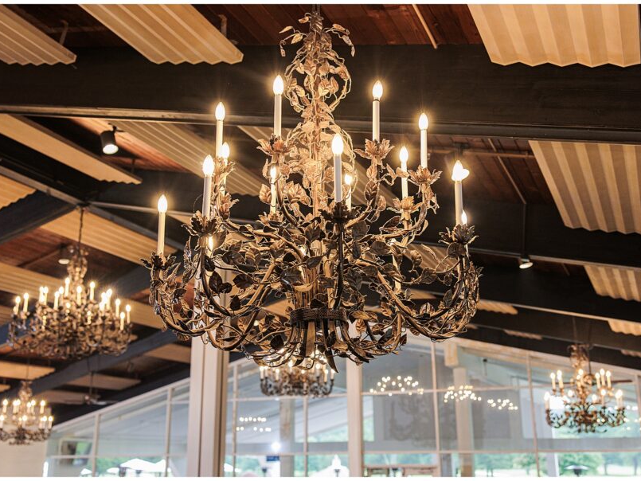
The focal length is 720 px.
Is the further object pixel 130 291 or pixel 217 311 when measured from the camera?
pixel 130 291

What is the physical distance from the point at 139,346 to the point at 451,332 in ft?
33.3

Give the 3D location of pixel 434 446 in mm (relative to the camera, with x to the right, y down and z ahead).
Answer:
(1867, 3375, 11766)

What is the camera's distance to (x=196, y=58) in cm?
358

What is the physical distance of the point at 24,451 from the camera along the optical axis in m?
15.3

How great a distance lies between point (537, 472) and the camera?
11.1 metres

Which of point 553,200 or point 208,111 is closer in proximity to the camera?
point 208,111

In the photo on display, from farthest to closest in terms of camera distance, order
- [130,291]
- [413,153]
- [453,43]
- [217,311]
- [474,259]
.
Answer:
[130,291] → [474,259] → [413,153] → [453,43] → [217,311]

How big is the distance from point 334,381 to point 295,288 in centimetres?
1074

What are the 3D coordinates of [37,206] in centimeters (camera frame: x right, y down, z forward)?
(-264, -32, 670)

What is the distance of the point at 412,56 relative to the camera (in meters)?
3.32

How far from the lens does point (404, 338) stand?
2.38m

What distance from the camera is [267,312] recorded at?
2.47m

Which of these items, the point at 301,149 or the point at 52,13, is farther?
the point at 52,13

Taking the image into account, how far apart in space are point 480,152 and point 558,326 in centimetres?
527

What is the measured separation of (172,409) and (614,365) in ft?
26.6

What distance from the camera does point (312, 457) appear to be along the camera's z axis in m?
12.4

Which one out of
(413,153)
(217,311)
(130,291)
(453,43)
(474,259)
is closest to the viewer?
(217,311)

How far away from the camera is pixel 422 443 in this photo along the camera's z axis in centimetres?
1187

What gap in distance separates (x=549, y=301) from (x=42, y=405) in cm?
851

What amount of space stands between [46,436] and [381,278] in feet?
38.1

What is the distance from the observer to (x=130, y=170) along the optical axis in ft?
20.6

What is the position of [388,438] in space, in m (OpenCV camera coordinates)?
(1.13, 3.31, 12.00)
